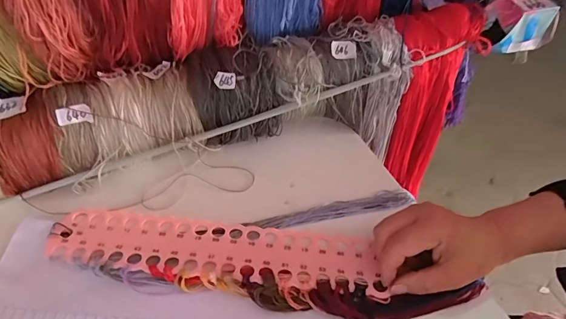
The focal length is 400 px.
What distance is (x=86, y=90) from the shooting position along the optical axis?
0.366 metres

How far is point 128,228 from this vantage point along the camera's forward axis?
0.354 m

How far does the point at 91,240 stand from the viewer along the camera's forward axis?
0.342 metres

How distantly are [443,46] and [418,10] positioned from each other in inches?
2.05

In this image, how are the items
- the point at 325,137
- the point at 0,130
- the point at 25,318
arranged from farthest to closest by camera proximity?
the point at 325,137
the point at 0,130
the point at 25,318

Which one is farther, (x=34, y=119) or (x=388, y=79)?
(x=388, y=79)

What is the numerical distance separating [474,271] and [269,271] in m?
0.161

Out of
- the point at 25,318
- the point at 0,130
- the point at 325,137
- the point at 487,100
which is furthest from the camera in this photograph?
the point at 487,100

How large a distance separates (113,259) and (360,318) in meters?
0.206

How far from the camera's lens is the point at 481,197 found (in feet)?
5.046

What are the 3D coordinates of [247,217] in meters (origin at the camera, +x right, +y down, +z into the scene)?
(-0.033, 0.054, 0.375)

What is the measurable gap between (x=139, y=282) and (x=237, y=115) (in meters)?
0.172

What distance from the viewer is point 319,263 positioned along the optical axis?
342 mm

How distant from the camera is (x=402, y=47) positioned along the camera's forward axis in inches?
16.30

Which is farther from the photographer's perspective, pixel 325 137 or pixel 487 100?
pixel 487 100

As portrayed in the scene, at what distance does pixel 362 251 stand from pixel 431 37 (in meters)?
0.241

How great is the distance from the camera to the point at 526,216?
0.329m

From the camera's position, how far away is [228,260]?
337 millimetres

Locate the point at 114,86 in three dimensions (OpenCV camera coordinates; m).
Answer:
(-0.153, -0.066, 0.360)

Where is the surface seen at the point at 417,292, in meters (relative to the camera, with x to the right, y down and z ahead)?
(0.107, 0.105, 0.315)

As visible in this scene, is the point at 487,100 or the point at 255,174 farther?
the point at 487,100

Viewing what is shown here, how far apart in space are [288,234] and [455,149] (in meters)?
1.305

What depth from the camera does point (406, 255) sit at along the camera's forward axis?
1.011 feet
